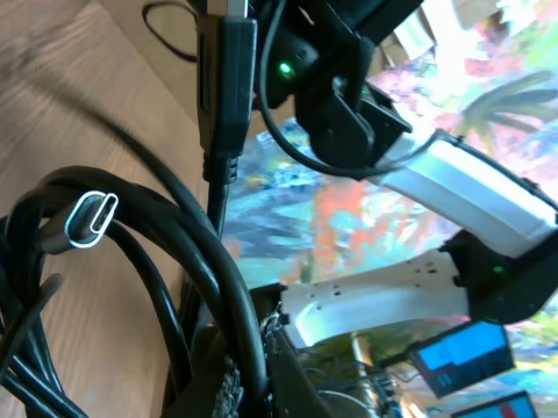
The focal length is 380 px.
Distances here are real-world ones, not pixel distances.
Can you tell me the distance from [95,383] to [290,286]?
0.235m

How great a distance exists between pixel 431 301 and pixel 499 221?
0.112 metres

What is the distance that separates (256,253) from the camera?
1228mm

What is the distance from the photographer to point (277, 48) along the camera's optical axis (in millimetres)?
254

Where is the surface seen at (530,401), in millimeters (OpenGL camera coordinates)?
(1284, -986, -1991)

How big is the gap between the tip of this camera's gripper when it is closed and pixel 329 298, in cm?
34.9

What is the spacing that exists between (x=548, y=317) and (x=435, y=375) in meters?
0.502

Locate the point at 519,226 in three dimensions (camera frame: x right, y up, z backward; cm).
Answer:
(22.0, -1.7, -35.9)

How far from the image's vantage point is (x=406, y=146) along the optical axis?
307 millimetres

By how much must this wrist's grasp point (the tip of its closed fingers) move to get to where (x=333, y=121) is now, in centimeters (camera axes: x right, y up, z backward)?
(4.4, 9.6, -17.6)

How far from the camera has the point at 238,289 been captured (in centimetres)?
8.1

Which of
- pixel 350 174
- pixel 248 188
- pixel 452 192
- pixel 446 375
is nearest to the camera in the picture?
pixel 350 174

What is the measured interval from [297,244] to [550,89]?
0.762 metres

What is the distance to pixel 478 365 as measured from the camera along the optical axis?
4.942ft

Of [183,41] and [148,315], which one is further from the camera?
[183,41]

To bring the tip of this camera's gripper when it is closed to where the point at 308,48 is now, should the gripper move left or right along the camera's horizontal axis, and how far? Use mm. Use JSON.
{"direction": "right", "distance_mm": 26}

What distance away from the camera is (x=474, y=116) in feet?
3.101

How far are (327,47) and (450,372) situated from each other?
1598 mm

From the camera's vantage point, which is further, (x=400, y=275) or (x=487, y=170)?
(x=400, y=275)

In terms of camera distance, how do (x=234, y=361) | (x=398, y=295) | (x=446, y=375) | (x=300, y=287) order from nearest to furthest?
(x=234, y=361) < (x=398, y=295) < (x=300, y=287) < (x=446, y=375)

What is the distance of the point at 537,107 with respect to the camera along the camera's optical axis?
0.942 meters

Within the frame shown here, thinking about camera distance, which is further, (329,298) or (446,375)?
(446,375)

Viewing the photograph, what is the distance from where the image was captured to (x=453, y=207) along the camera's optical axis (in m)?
0.349

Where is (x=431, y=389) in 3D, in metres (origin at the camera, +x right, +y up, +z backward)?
(0.635, -0.755, -1.604)

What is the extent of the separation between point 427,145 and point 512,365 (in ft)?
5.361

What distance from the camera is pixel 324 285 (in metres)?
0.445

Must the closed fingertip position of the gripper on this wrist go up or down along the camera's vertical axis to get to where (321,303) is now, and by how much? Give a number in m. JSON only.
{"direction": "down", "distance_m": 0.073}
